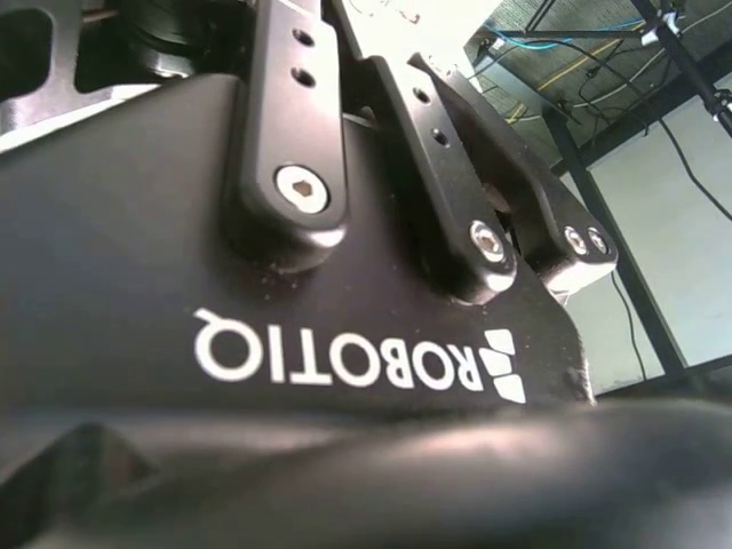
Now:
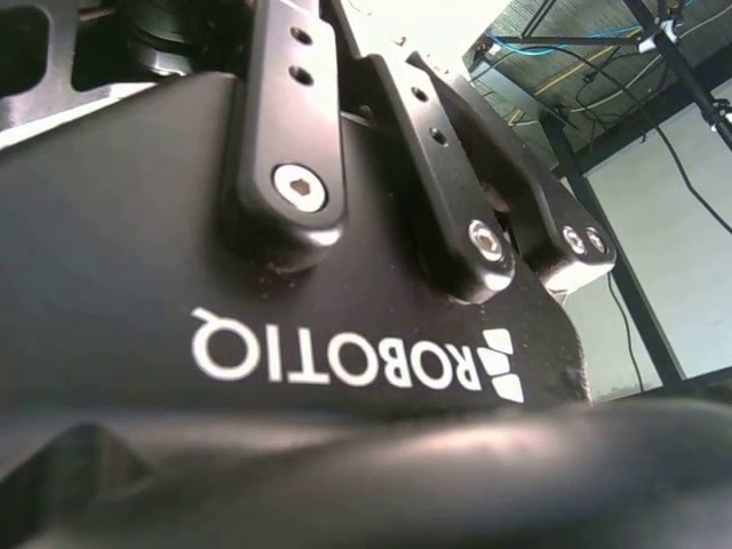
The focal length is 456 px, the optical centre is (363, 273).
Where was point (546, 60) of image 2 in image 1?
[549, 54]
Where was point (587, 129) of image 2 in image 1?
[590, 124]
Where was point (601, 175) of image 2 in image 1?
[604, 168]
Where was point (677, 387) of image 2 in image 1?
[679, 375]
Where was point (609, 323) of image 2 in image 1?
[612, 315]
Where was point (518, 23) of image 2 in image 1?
[522, 18]
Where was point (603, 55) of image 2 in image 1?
[606, 49]
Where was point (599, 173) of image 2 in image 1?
[602, 166]
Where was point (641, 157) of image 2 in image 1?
[644, 150]
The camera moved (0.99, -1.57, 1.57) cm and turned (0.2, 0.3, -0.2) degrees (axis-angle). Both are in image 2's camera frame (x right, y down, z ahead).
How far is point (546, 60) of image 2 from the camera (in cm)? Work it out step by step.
Same point in image 1: (549, 54)
Lens distortion: small
Corrected for the turn = (549, 54) rotated by (-0.2, -0.3, 0.2) degrees = (547, 57)
Shift in y = 57 - 60 = -3 px, too small to triangulate
Depth by eye ≈ 111.7 cm
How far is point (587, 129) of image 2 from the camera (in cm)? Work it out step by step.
Same point in image 1: (590, 124)
Lens distortion: small
Corrected for the turn = (590, 124) rotated by (-0.2, -0.3, 0.2) degrees = (587, 127)
Shift in y = 127 - 129 = -2 px, too small to triangulate
Depth by eye ≈ 131.7 cm
